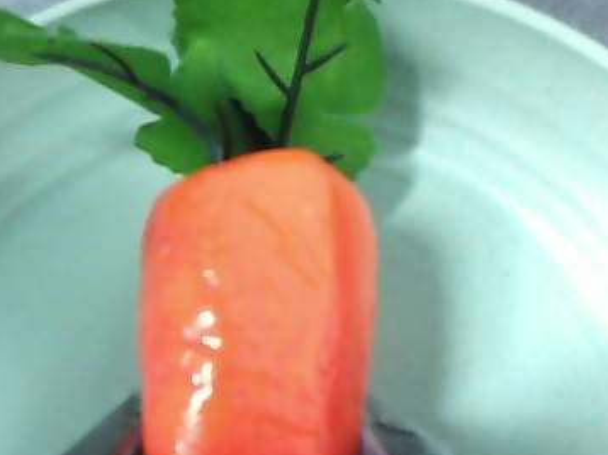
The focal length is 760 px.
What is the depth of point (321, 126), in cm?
13.7
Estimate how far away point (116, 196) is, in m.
0.17
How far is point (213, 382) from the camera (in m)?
0.10
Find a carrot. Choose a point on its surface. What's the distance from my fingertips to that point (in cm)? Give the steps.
Where the fingertips would meet: pixel (250, 408), depth ≈ 13.4 cm
Carrot: pixel (258, 287), depth ≈ 10.6 cm
Forward = object depth − fingertip depth = 10.6 − 13.4 = -2.8 cm
Right of the fingertips ≈ 0.1 cm
Down from the fingertips ≈ -2.2 cm
Distance = √(forward² + right² + down²) = √((-2.8)² + 0.1² + (-2.2)²) = 3.6 cm
